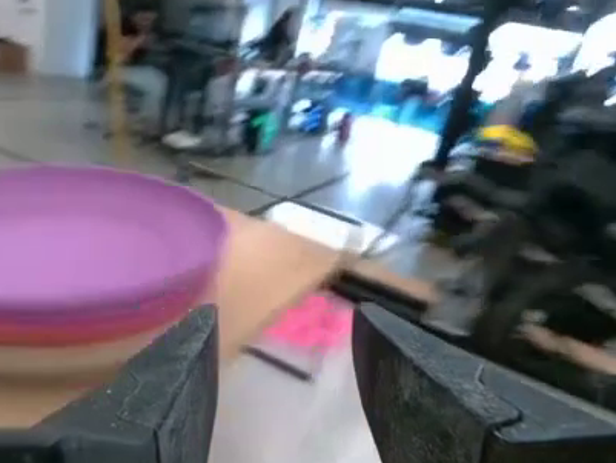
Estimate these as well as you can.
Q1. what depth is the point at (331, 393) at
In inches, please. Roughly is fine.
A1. 22 in

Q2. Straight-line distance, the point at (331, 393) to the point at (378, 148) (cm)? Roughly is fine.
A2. 477 cm

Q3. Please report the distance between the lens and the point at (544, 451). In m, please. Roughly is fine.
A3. 0.05 m

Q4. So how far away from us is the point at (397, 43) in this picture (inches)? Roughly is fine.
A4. 193 in

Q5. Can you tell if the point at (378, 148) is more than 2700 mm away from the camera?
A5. Yes

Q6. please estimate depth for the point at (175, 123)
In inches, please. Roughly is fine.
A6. 177 in

